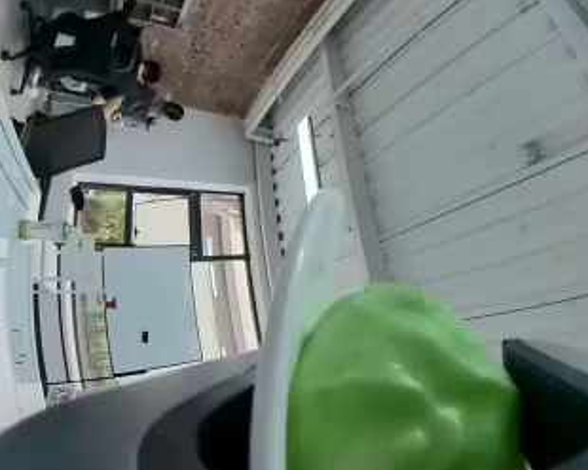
Depth-wise, the point at x=349, y=67 exceeds the point at x=393, y=108 by 1.6 ft.
Of the point at x=494, y=300 and the point at x=270, y=218, the one nearer the lens is the point at x=494, y=300.
The point at x=499, y=211 sits 4.2 ft from the camera.
The segment joining the point at x=518, y=82 and the point at x=349, y=67 has a length of 5.7 ft.
Looking at the point at x=518, y=82 and the point at x=380, y=249, what sits nearer the lens is the point at x=518, y=82.
